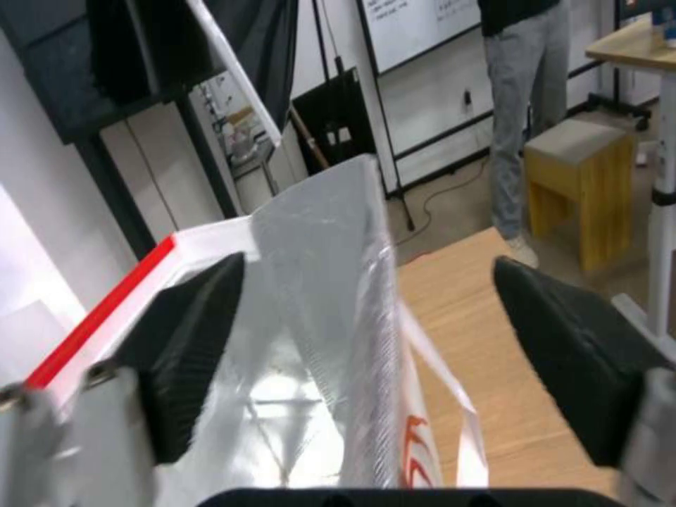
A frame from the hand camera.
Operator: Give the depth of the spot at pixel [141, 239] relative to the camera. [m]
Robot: 0.829 m, roughly.
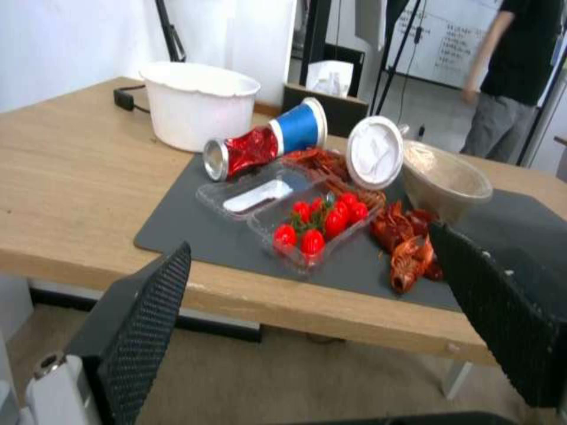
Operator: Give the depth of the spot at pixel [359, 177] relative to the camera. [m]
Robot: 0.429 m, roughly.
